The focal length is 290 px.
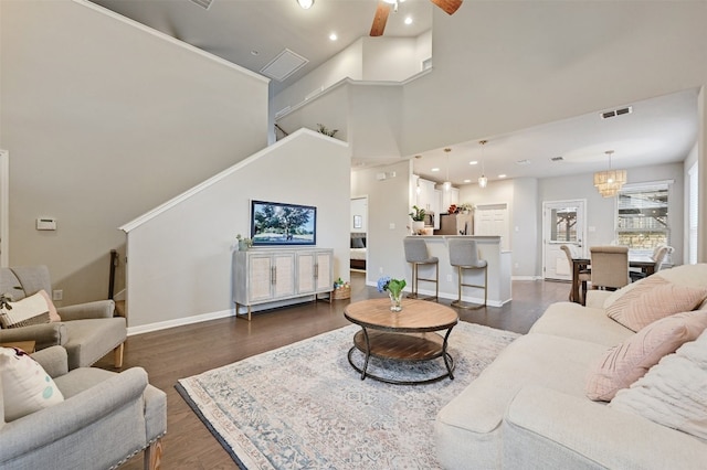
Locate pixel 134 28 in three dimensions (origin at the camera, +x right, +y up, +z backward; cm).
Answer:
(-331, 313, -439)

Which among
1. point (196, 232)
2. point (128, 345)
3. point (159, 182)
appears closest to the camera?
point (128, 345)

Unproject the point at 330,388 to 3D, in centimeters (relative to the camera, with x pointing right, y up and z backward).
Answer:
(-17, -113, -214)

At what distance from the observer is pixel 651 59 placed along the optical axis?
342cm

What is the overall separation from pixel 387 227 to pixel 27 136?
18.7 feet

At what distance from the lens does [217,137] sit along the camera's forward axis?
17.4 feet

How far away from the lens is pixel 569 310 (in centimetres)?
255

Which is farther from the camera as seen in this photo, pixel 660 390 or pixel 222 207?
pixel 222 207

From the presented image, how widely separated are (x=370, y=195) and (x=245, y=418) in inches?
218

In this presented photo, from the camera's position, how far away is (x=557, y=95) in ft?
13.5

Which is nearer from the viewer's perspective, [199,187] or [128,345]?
[128,345]

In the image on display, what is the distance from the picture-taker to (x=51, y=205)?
3.79m

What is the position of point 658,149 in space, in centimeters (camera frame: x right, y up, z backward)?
(566, 159, -538)

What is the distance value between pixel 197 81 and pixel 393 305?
511 centimetres

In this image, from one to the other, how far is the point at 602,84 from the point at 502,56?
4.80 feet

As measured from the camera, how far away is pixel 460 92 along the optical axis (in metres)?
5.07

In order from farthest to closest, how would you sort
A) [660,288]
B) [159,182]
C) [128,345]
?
[159,182] → [128,345] → [660,288]

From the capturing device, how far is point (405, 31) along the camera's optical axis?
21.7ft

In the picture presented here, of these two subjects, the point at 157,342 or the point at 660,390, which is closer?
the point at 660,390

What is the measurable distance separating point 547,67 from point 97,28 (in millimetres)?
6384

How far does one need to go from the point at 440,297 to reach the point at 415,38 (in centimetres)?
595

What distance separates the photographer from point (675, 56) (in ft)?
10.8

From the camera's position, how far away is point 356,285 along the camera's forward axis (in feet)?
22.3
